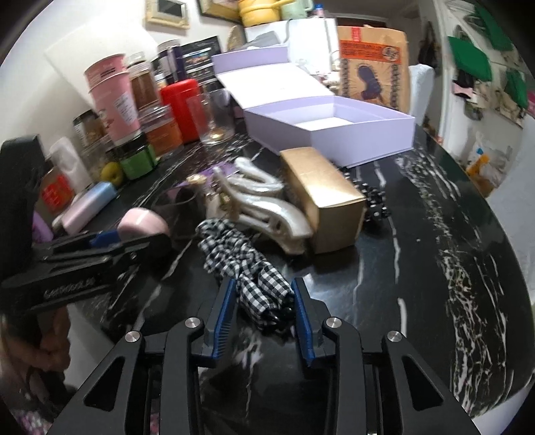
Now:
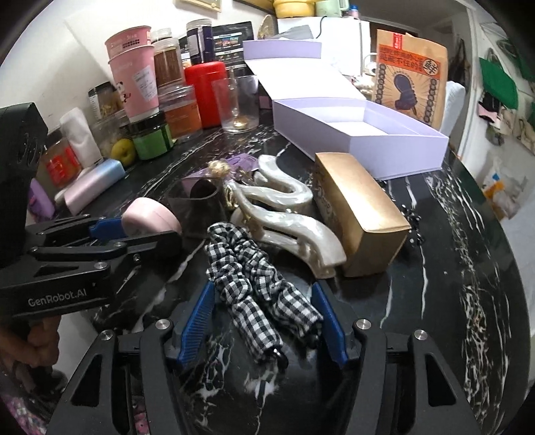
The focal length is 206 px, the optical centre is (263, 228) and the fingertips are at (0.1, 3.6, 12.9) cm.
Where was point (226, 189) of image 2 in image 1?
[206, 192]
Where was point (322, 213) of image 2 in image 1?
[290, 201]
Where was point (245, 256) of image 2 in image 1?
[229, 245]
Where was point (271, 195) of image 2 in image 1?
[246, 184]
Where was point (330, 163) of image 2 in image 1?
[293, 157]
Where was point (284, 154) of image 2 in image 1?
[258, 158]
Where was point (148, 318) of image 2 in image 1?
[148, 312]
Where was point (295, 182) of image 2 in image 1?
[267, 176]
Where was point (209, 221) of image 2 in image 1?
[194, 224]
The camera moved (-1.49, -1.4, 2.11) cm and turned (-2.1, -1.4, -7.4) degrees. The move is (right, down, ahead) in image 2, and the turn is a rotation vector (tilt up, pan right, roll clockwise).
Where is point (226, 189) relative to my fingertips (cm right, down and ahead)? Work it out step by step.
In image 1: (206, 192)
Lens distortion: too large to triangulate
Depth ≈ 15.3 cm
Right of the camera = (x − centre x) × depth ÷ focal length = (226 − 263) × 15.3 ÷ 206 = -2.7 cm
Down from the camera = (y − centre y) × depth ÷ focal length = (189 − 228) × 15.3 ÷ 206 = -2.9 cm
From the fingertips = (right, down, depth) − fingertips = (-2.7, -2.9, 15.3) − (0.1, 3.6, 12.9) = (-2.8, -6.5, 2.4) cm
Between the fingers? no
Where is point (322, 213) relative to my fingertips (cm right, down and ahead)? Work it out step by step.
In image 1: (290, 201)
Lens distortion: small
Without the rotation = (290, 201) rotated by (2.1, 1.4, 7.4) degrees = (299, 197)
Disparity in x = 299 − 322 = -23 px
Pixels from centre = 299 − 263 = 36 px
Depth = (focal length × move right − pixels from centre × move ahead) ÷ disparity = (206 × (-1.49) − 36 × 2.11) ÷ (-23) = (-306.94 − 75.96) ÷ (-23) = -382.9 ÷ (-23) = 16.6 cm
Right of the camera = (x − centre x) × depth ÷ focal length = (322 − 263) × 16.6 ÷ 206 = 4.8 cm
Down from the camera = (y − centre y) × depth ÷ focal length = (213 − 228) × 16.6 ÷ 206 = -1.2 cm
From the fingertips = (right, down, depth) − fingertips = (4.8, -1.2, 16.6) − (0.1, 3.6, 12.9) = (4.7, -4.8, 3.7) cm
Between the fingers? no
